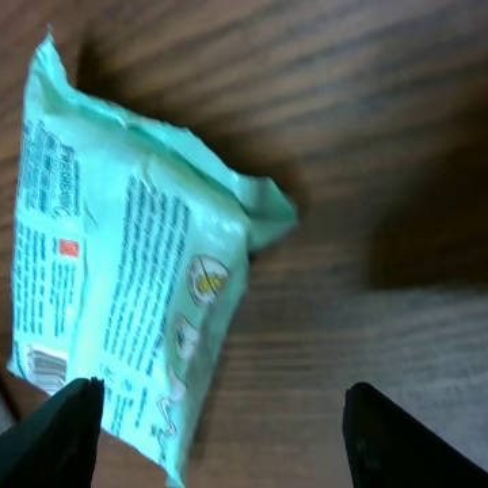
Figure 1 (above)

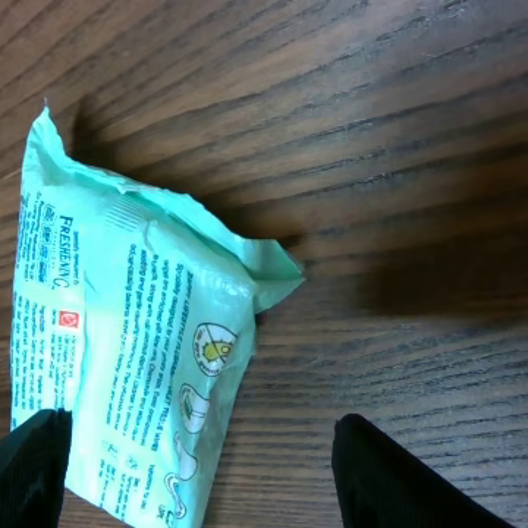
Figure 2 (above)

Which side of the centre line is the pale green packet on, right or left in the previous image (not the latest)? left
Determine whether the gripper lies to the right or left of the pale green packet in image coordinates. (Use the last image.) right
